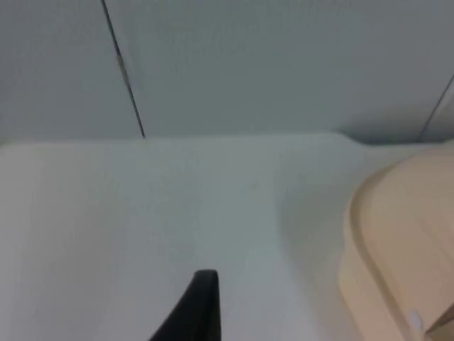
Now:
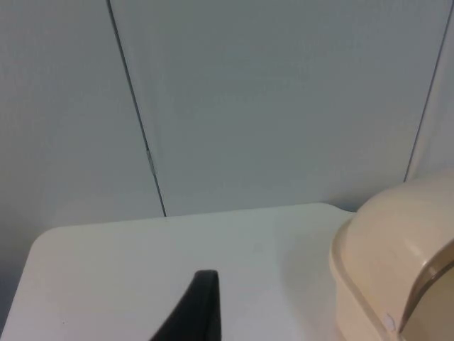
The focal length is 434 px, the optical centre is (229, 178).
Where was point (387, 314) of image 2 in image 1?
[414, 311]
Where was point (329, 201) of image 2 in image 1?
[340, 130]
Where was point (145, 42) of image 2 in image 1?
out of view
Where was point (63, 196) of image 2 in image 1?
[15, 106]
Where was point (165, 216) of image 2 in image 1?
[144, 136]
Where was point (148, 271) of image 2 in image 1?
[121, 204]
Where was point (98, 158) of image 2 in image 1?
[55, 62]
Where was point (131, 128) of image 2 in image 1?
[96, 27]
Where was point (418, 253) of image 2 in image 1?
out of view
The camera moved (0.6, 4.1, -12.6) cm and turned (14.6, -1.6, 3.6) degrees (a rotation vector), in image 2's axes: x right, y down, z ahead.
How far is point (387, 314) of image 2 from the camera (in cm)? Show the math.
Match in image 1: (414, 311)
Lens distortion: small
Corrected for the turn = (414, 311) rotated by (-14.6, 1.6, -3.6) degrees = (465, 434)
Disparity in y = 434 − 314 = 120 px
Pixels from centre = 434 − 178 = 256 px
Depth = (focal length × move down − pixels from centre × move ahead) ÷ disparity = (434 × 4.1 − 256 × (-12.6)) ÷ 120 = (1779.4 − (-3225.6)) ÷ 120 = 5005 ÷ 120 = 41.7 cm
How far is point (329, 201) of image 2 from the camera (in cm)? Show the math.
Match in image 1: (340, 130)
Lens distortion: small
Corrected for the turn = (340, 130) rotated by (-14.6, 1.6, -3.6) degrees = (354, 234)
Disparity in y = 234 − 201 = 33 px
Pixels from centre = 234 − 178 = 56 px
Depth = (focal length × move down − pixels from centre × move ahead) ÷ disparity = (434 × 4.1 − 56 × (-12.6)) ÷ 33 = (1779.4 − (-705.6)) ÷ 33 = 2485 ÷ 33 = 75.3 cm
